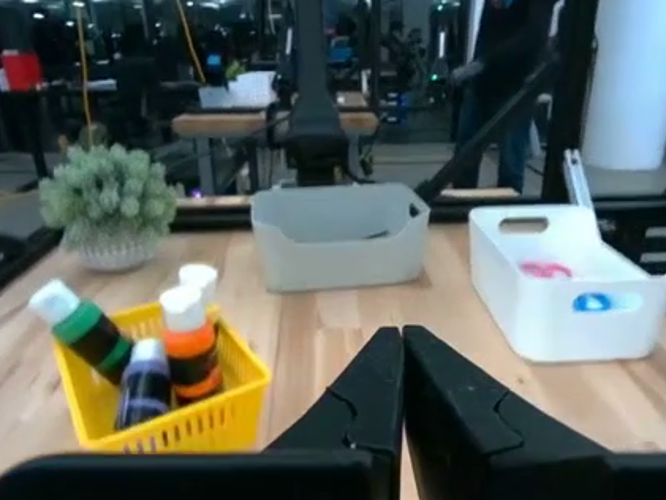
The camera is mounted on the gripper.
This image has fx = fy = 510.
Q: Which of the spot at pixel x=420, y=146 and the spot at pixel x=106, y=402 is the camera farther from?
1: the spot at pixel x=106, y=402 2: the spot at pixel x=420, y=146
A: 2
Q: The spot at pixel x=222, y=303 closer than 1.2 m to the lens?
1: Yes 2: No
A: 1
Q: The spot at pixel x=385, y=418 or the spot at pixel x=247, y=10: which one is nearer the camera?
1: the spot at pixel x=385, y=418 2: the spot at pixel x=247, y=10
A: 1
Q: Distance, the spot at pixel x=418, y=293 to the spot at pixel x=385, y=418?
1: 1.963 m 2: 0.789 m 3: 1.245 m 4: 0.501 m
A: 4
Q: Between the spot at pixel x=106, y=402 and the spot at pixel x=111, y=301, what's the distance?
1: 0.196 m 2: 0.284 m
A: 1
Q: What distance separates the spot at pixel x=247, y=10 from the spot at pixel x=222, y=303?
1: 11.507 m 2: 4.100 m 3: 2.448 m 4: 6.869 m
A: 2
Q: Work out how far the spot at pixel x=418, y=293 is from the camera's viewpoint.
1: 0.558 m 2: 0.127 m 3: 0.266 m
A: 1
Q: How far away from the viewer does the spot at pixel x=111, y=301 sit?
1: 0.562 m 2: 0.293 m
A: 1
